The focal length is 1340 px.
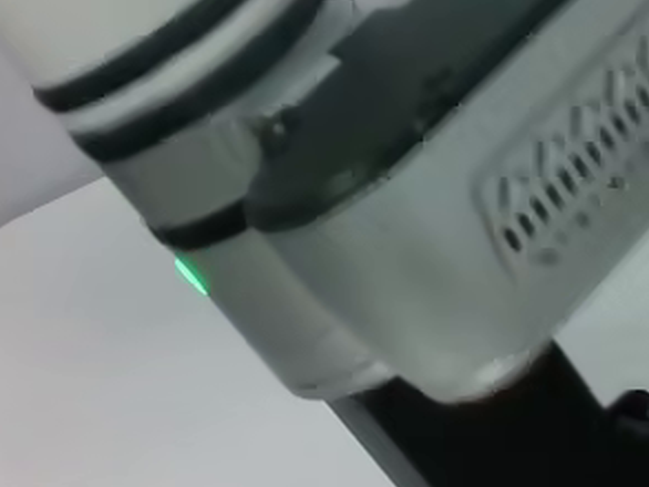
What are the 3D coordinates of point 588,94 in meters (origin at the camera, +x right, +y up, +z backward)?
(0.042, 0.024, -0.211)

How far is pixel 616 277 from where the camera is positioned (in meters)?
0.525

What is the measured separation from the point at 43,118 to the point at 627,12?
0.646 m

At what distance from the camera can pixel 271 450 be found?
0.533 meters

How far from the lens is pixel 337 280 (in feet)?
0.687

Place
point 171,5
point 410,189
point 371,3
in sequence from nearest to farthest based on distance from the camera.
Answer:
point 410,189 < point 171,5 < point 371,3

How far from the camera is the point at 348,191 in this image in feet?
0.656

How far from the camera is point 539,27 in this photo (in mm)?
206

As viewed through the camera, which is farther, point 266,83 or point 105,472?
point 105,472

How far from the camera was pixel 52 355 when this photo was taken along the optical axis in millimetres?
670

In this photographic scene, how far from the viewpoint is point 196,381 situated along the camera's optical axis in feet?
1.954

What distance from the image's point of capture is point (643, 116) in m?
0.218

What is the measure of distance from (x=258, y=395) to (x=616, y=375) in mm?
160

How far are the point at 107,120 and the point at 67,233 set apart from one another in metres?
0.548

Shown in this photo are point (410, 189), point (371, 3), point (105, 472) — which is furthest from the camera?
point (371, 3)

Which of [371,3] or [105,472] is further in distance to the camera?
[371,3]

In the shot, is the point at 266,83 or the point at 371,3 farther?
the point at 371,3

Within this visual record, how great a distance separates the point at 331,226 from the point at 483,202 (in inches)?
0.94

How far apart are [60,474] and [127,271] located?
0.148 meters

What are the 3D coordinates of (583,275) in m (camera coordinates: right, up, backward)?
(0.042, -0.005, -0.216)

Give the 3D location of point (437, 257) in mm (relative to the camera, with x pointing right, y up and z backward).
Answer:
(17, -2, -204)

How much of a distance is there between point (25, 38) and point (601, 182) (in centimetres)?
9.9

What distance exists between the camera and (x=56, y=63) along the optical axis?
0.758 feet
